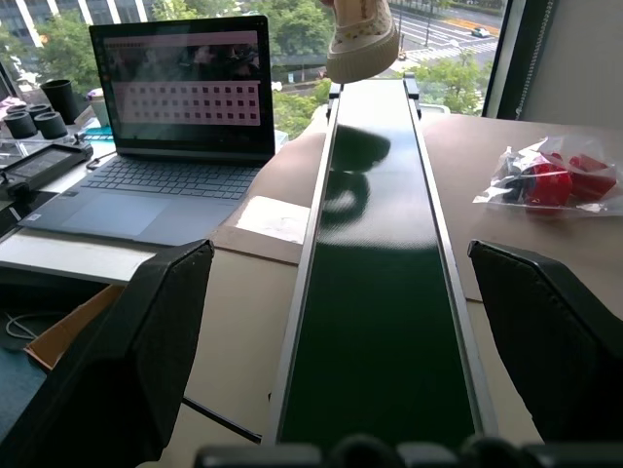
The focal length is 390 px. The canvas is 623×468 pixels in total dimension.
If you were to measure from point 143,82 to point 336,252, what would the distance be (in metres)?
0.560

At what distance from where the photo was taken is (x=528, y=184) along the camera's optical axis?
0.366 meters

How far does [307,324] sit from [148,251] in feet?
1.163

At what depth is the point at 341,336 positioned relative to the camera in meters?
0.183

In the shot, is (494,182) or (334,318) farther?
(494,182)

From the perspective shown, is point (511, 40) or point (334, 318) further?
point (511, 40)

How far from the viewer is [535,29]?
2.218 ft

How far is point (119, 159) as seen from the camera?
26.75 inches

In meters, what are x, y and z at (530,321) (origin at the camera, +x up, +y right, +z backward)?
(-0.017, 0.043, -0.075)

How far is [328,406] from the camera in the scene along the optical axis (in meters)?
0.155

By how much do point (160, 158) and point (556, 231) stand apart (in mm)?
602

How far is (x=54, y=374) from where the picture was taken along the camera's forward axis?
57mm

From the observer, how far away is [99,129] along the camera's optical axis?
842 mm

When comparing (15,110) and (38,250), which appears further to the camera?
(15,110)

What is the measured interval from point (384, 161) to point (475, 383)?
0.208 metres

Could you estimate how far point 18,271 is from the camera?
49.3 cm

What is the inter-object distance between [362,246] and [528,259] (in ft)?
0.524

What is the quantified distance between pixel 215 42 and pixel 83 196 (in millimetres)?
307

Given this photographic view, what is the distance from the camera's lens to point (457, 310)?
0.196 metres

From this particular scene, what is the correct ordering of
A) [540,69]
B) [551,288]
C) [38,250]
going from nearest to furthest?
1. [551,288]
2. [38,250]
3. [540,69]

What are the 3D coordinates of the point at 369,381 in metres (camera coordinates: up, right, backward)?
(-0.062, 0.025, -0.164)

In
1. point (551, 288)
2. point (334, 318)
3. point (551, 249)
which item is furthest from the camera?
point (551, 249)

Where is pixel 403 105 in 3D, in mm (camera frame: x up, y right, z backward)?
(148, 106, -435)
